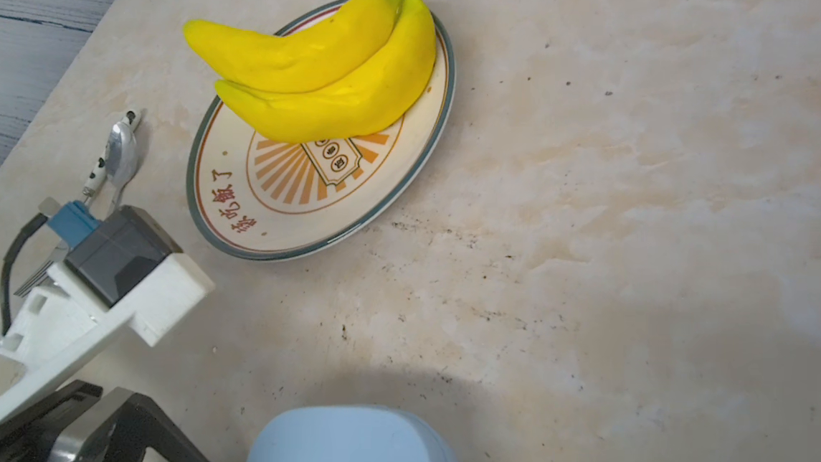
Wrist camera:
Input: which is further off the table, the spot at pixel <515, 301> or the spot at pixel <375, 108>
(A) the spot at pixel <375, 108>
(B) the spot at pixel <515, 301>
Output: A
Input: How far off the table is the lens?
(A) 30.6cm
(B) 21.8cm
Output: B
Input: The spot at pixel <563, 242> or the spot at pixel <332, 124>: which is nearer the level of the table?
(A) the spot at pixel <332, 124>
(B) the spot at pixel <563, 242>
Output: B
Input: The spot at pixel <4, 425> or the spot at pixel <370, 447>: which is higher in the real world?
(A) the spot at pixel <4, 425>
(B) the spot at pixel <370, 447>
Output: A
